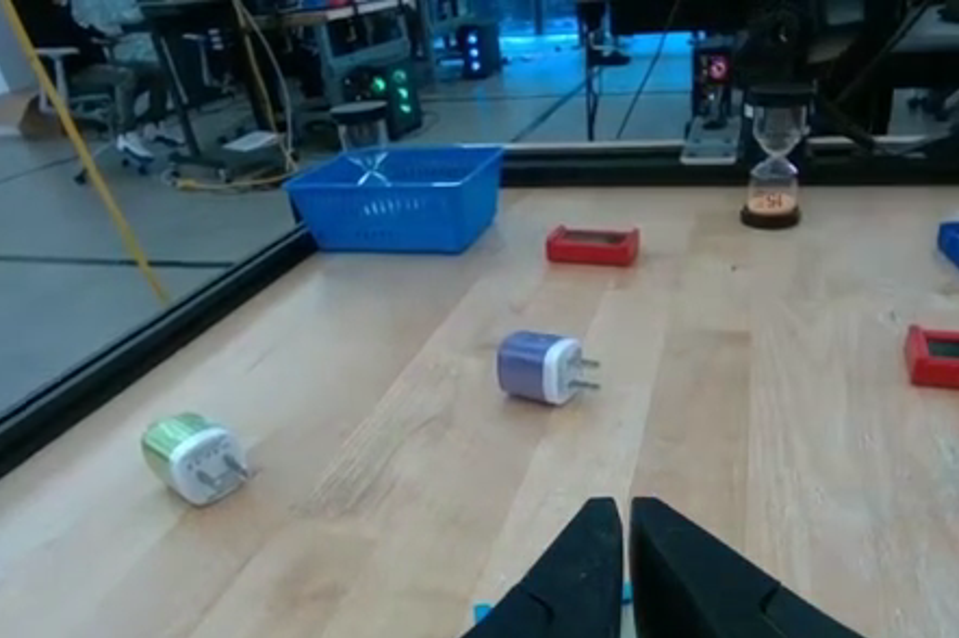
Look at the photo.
Which edge should a side-to-side scan start from, left or right, if the purple adapter @ (x=545, y=367) is meant to come after the green adapter @ (x=196, y=458)?

Left

Drawing a vertical line through the purple adapter @ (x=545, y=367), how many of the green adapter @ (x=196, y=458) and the purple adapter @ (x=545, y=367) lie strictly to its left in the picture: none or one?

One

